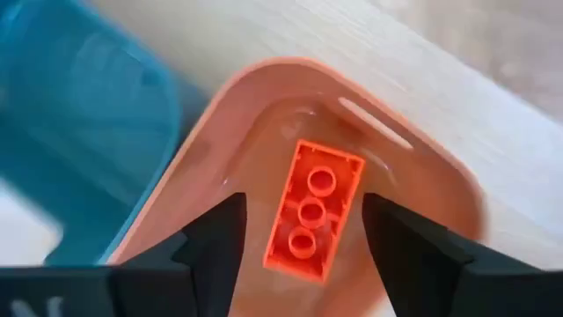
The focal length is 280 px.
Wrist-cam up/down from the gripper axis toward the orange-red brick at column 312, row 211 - down
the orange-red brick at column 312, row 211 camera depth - 0.125 m
